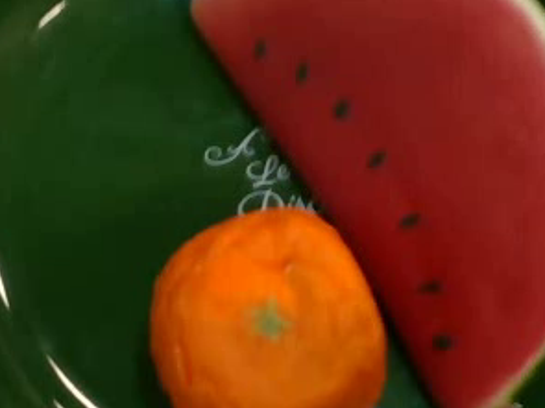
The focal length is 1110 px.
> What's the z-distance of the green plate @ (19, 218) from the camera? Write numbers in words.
thirty-one centimetres
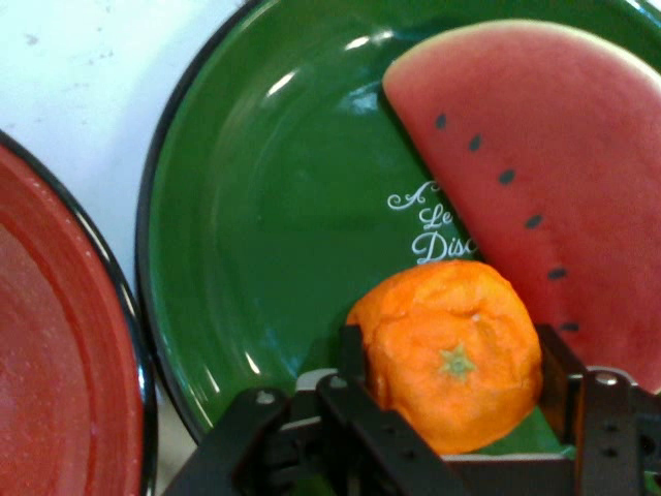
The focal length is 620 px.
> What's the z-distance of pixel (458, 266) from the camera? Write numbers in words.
nineteen centimetres
